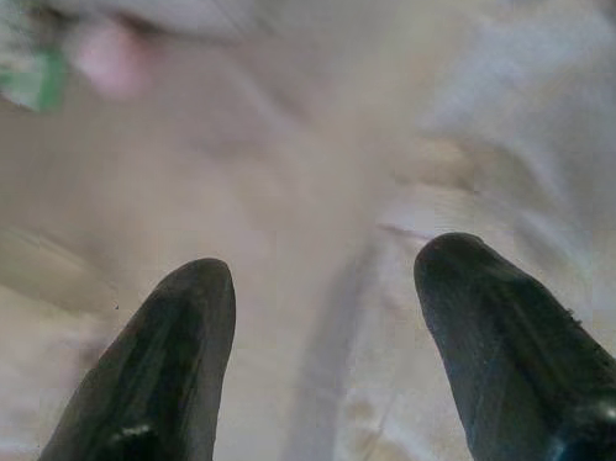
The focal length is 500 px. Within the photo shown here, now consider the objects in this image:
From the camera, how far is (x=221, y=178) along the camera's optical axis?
0.444 meters

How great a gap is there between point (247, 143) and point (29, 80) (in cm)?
35.0

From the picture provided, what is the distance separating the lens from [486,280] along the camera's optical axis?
3.19 inches

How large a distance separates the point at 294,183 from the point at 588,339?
1.146ft

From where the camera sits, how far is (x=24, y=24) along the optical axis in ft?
1.959

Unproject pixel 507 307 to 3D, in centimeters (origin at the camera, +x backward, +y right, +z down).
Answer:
(-7.4, 2.9, 1.1)

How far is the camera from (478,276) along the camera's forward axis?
0.083 meters

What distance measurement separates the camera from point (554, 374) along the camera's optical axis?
0.064 m

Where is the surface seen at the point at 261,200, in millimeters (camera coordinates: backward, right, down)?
(-420, -40, -25)

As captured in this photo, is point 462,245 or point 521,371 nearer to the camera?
point 521,371

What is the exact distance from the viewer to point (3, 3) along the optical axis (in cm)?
59.6

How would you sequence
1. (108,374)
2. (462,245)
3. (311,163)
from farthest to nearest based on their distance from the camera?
(311,163) > (462,245) > (108,374)

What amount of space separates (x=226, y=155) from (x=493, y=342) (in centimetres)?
39.6

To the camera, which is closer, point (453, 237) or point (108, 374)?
point (108, 374)

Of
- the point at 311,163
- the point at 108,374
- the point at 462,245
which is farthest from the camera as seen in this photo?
the point at 311,163

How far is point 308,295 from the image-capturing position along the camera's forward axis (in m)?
0.379

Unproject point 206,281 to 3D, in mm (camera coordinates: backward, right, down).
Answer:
(-84, -17, 9)

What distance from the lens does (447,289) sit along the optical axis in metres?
0.091

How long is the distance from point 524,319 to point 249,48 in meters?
0.444

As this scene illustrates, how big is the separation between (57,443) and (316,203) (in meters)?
0.343

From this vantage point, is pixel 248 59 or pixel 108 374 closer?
pixel 108 374

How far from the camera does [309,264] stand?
0.385 meters
